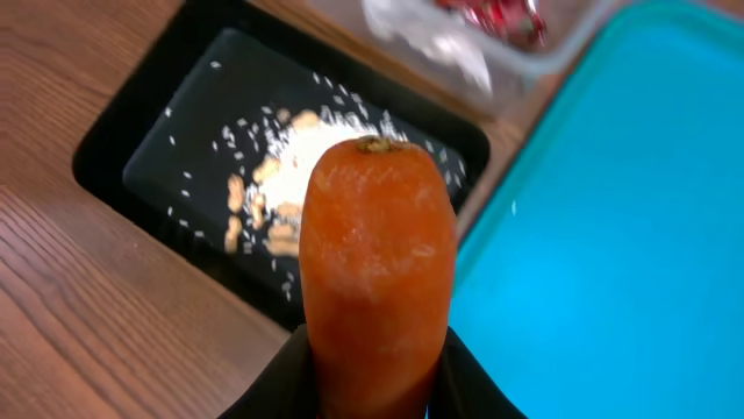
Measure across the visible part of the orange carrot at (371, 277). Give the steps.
True span ≈ 3.1 cm
Edges: (301, 277), (453, 277)
Span in pixels = 453 - 301 = 152 px
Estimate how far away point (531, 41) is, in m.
0.27
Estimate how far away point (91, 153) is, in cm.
28.8
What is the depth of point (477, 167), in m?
0.28
